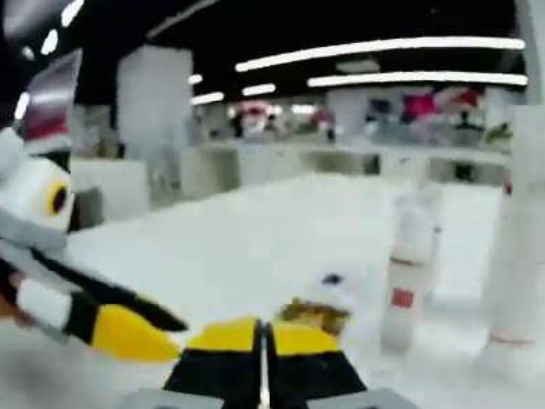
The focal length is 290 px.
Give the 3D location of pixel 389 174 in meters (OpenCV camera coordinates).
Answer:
(0.941, -0.233, 2.232)

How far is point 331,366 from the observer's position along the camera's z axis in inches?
2.98

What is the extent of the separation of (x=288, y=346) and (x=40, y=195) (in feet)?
0.610

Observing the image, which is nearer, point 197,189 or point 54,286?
point 54,286

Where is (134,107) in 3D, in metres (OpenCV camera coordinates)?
(-1.987, -1.396, 3.753)

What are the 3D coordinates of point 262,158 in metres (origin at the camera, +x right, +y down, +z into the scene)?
(-0.107, -0.477, 3.007)

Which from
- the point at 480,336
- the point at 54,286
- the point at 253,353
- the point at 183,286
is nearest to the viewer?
the point at 253,353

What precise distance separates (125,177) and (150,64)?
108.16 inches

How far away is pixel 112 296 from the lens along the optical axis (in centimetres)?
19.8

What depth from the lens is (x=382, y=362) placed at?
7.39 inches

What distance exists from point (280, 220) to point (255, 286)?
0.251m

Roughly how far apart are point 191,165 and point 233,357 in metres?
3.747

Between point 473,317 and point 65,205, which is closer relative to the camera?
point 65,205

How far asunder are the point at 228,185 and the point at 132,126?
5.595ft

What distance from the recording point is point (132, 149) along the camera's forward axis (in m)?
3.823

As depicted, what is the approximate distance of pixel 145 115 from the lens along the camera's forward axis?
3.831m

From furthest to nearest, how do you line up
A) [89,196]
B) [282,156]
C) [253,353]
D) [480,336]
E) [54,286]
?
[282,156]
[89,196]
[480,336]
[54,286]
[253,353]

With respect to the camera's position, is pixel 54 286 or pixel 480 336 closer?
pixel 54 286

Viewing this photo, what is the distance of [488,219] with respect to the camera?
47.2cm

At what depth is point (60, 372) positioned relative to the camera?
0.164m

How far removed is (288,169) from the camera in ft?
9.440

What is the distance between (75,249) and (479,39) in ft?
16.356

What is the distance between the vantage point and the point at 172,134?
409.0 centimetres
